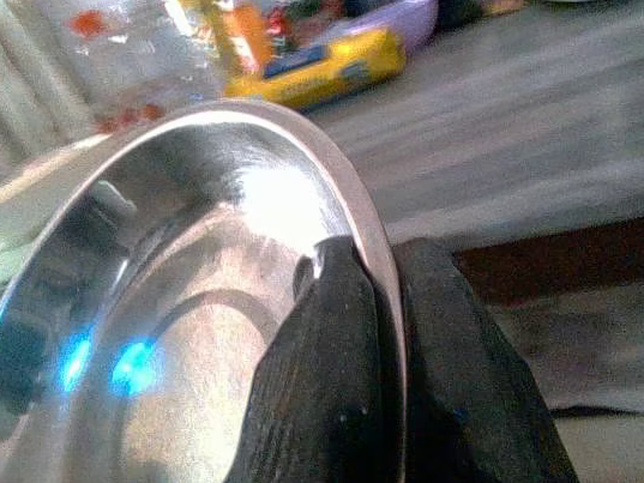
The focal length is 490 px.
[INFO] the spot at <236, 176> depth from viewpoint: 150 mm
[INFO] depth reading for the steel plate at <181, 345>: 156 mm
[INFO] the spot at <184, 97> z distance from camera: 856 mm
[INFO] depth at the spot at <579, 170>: 247 mm
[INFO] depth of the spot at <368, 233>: 89 mm
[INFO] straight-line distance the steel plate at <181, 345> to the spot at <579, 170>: 213 mm
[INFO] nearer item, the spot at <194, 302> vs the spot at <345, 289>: The spot at <345, 289>
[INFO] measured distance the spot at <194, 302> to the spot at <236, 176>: 44 mm
